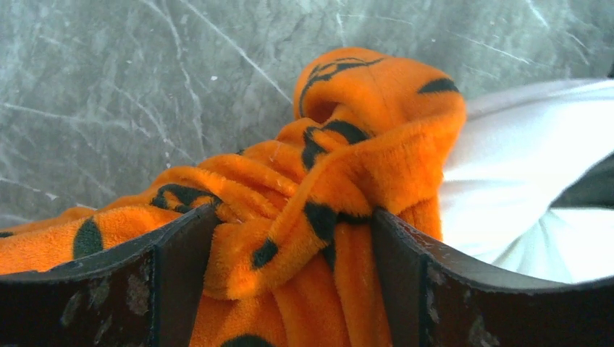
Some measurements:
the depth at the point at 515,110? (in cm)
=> 13.4
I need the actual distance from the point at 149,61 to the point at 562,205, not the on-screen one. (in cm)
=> 31.8
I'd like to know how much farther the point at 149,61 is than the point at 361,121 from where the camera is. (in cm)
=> 13.3
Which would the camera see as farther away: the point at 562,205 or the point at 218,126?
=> point at 218,126
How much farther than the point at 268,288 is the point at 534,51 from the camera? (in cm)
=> 16.8
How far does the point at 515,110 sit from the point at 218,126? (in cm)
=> 23.4
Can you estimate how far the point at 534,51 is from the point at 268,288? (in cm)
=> 32.7
